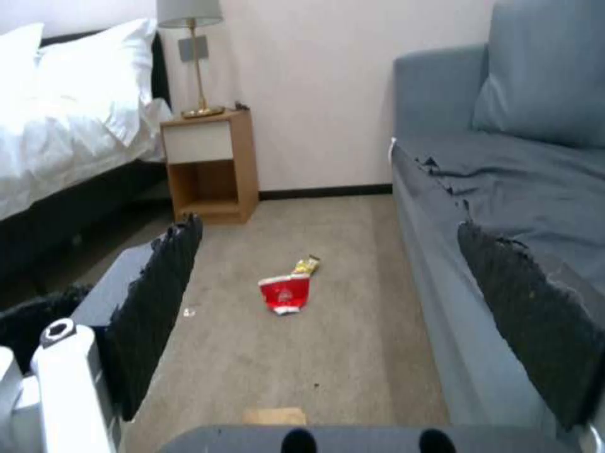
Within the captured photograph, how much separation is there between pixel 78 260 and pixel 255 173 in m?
0.972

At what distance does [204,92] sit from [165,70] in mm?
256

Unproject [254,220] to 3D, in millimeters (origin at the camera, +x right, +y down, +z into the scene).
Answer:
(-270, -34, 1706)

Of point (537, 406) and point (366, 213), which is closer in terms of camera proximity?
point (537, 406)

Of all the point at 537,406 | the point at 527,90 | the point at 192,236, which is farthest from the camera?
the point at 527,90

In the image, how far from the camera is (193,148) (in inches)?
62.38

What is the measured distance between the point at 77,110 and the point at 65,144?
0.157m

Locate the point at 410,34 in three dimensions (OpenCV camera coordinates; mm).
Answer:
(569, -772, 1605)

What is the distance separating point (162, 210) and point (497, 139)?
186.2 cm

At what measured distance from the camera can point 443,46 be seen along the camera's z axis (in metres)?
1.589

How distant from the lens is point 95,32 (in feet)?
6.052

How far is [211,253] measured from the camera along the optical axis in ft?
4.655

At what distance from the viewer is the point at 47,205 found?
3.523ft

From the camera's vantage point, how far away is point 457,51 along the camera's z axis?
57.85 inches

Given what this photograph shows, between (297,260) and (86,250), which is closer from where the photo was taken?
(297,260)

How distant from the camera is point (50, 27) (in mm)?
1890

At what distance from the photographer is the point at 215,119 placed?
1.532m

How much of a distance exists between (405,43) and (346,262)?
0.995 m

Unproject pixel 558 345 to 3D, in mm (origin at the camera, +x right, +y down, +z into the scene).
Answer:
(66, 23, 79)

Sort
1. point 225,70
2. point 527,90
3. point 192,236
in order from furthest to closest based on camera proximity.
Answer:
point 225,70 > point 527,90 > point 192,236

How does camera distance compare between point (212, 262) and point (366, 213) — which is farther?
point (366, 213)

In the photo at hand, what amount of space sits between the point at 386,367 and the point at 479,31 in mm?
1443

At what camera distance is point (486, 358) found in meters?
0.397
